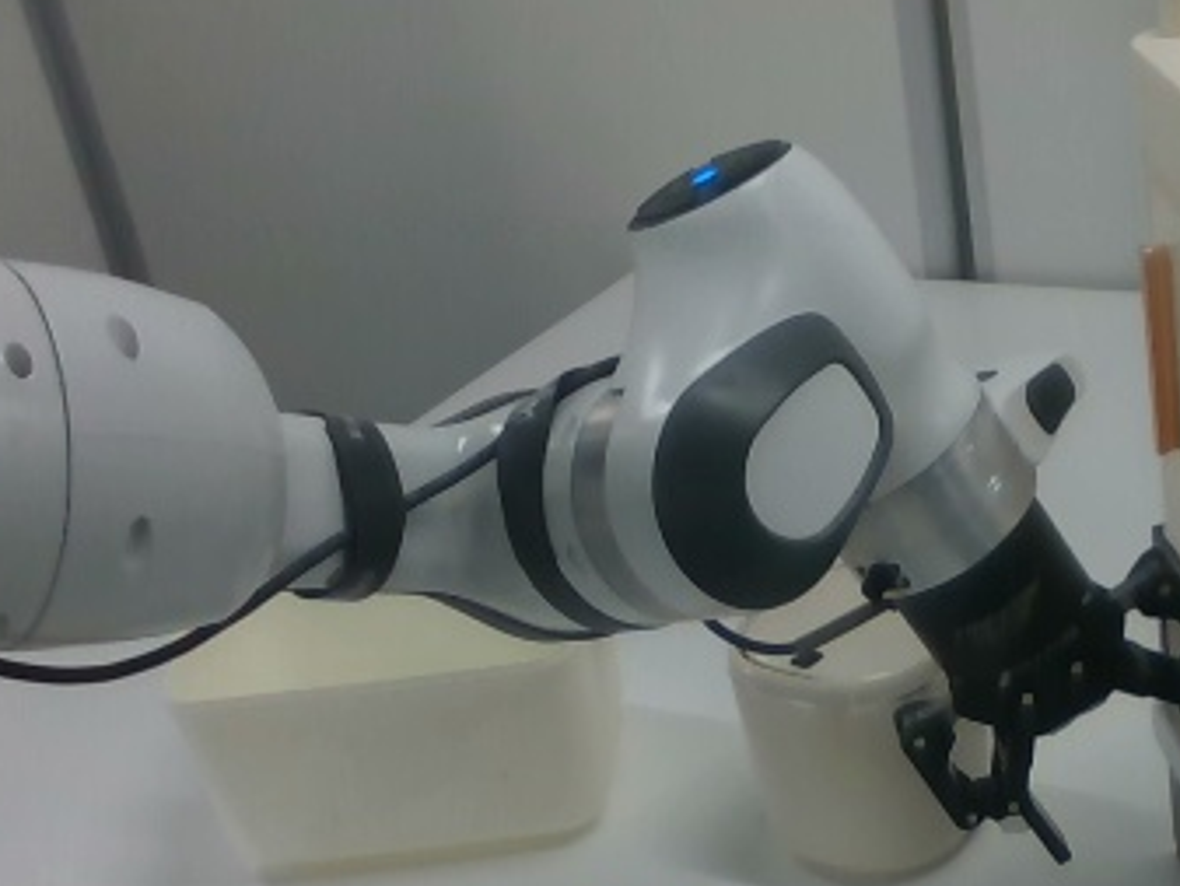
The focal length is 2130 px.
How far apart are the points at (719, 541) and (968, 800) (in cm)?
23.9
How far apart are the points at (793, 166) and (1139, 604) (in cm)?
24.7
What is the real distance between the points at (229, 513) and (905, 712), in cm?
38.7
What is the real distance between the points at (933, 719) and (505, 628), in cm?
19.1
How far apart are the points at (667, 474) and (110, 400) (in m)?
0.208
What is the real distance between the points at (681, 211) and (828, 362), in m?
0.076
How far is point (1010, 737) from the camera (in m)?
0.917
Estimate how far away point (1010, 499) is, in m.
0.842
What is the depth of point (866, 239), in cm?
79.2
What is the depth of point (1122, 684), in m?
0.912
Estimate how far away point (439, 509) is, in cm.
79.1
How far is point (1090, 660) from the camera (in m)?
0.901
